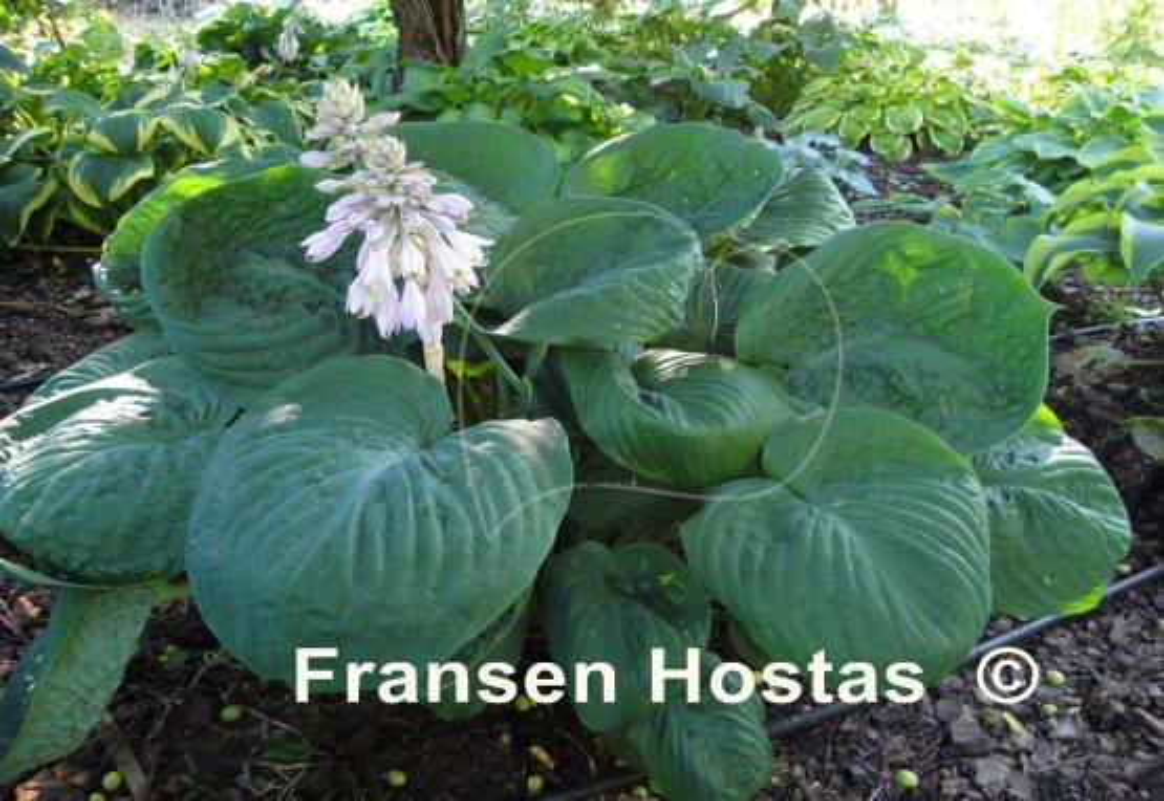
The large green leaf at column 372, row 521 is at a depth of 4 feet.
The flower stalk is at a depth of 4 feet.
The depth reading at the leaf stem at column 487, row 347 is 5 feet.
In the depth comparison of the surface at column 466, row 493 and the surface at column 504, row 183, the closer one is the surface at column 466, row 493.
